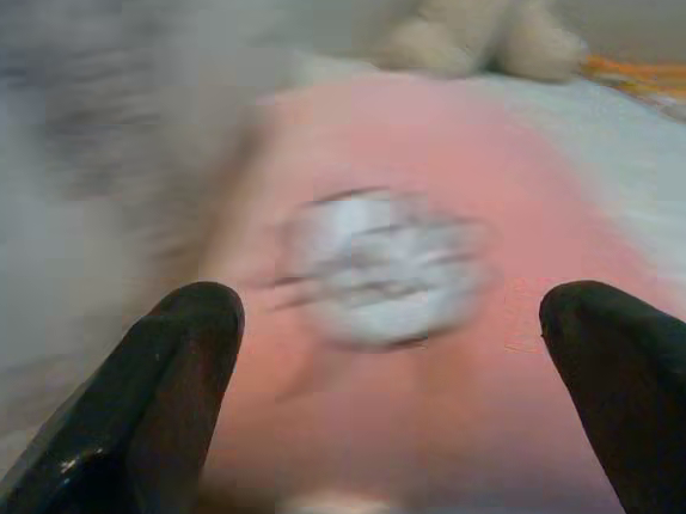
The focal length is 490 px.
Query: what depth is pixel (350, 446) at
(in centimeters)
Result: 18 cm
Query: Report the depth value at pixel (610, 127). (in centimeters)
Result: 89 cm
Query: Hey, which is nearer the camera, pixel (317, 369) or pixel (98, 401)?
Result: pixel (98, 401)
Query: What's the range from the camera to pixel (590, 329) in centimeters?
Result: 8 cm
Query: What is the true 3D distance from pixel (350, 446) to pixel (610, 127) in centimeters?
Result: 92 cm
